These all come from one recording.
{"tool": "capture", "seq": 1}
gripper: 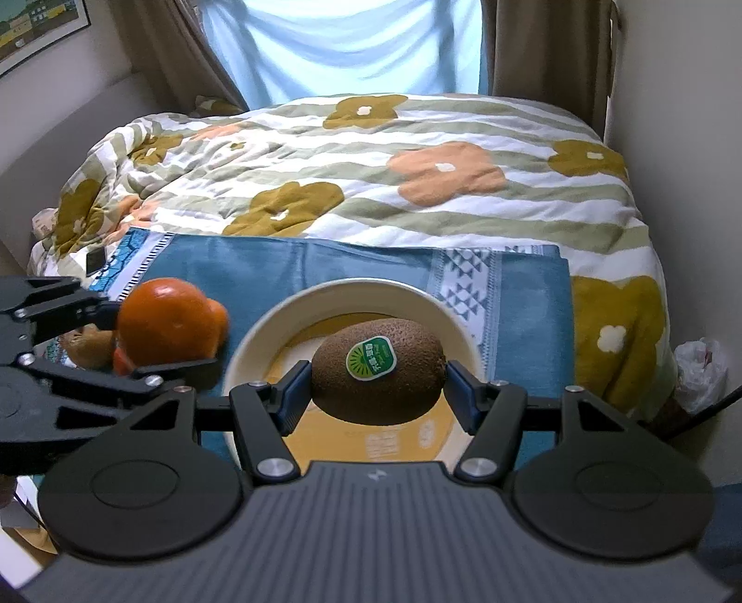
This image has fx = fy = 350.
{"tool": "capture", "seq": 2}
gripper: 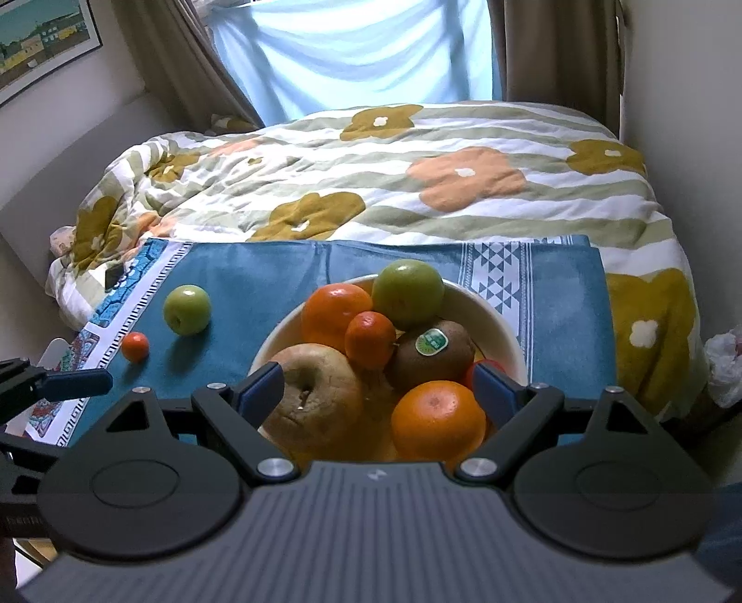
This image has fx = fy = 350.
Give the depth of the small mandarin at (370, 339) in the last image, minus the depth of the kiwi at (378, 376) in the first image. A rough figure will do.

10 cm

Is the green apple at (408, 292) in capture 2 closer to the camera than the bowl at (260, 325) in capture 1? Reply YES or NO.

YES

